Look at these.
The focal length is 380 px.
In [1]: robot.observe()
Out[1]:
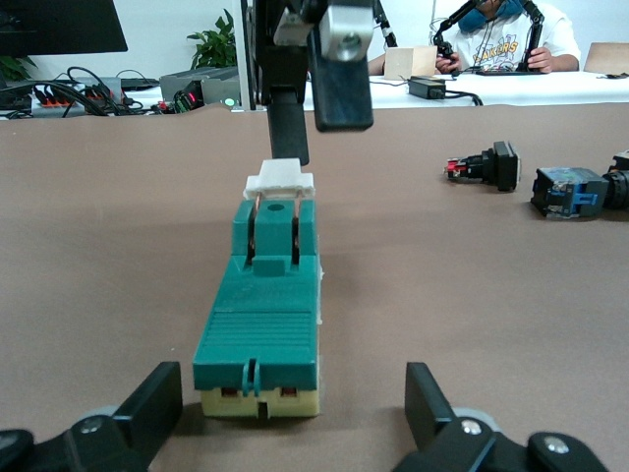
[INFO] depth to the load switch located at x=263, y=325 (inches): 5.6
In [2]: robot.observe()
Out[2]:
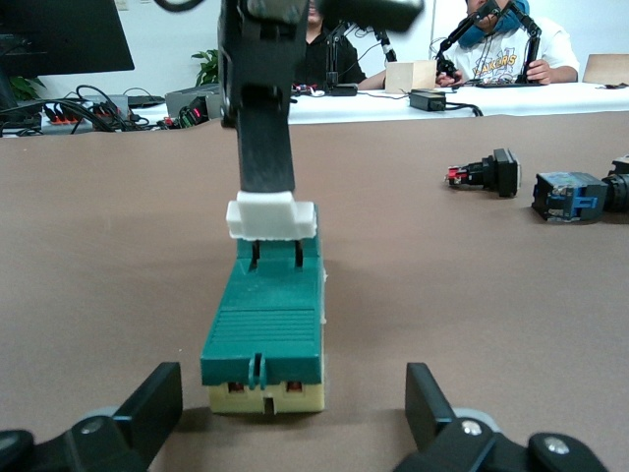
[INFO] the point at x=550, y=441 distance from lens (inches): 3.8
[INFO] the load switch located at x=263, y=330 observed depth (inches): 5.6
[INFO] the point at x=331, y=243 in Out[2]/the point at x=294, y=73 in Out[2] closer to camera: point at x=294, y=73 in Out[2]
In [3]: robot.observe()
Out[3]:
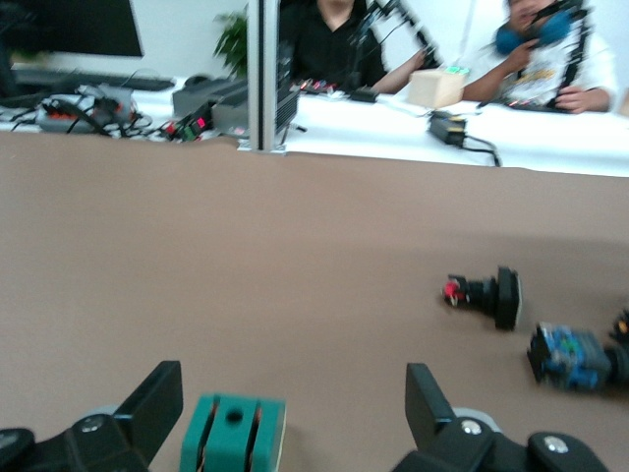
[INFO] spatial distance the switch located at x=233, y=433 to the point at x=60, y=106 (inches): 29.5
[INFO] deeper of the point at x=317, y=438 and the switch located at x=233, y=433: point at x=317, y=438
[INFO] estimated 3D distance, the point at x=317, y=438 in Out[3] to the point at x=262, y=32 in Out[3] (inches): 21.4
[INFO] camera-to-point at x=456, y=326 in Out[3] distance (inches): 12.6
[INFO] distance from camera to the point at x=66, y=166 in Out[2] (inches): 19.3
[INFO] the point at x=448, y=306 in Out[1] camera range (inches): 7.9
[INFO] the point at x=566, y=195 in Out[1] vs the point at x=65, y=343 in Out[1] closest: point at x=65, y=343 in Out[1]
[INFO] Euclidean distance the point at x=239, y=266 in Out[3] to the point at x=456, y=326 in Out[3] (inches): 8.1
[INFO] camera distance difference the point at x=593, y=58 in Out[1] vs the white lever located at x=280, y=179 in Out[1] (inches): 46.5
